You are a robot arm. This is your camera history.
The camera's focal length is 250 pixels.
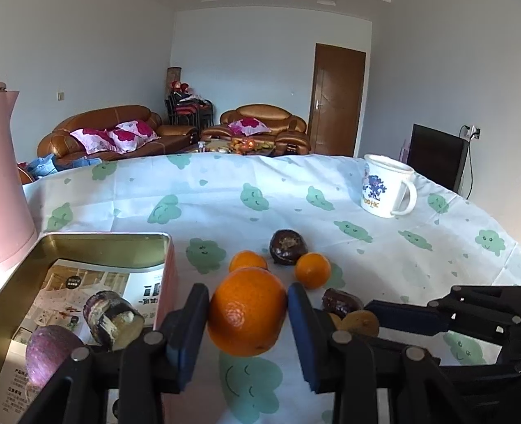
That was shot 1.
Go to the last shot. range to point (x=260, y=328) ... 10.3 centimetres.
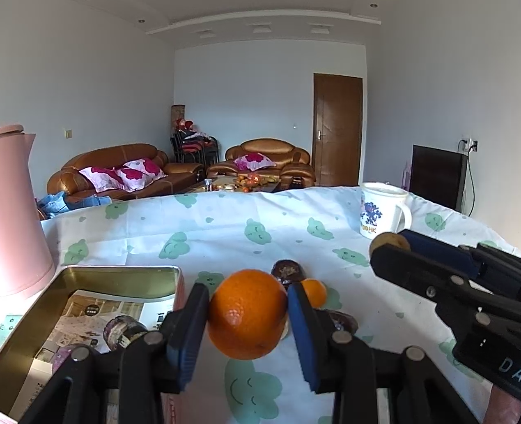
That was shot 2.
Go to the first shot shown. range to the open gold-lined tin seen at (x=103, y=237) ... 20.9 centimetres.
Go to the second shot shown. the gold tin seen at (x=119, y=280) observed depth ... 24.1 centimetres.
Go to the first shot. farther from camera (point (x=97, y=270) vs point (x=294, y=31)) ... Point (x=294, y=31).
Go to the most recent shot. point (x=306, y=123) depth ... 412.3 centimetres.
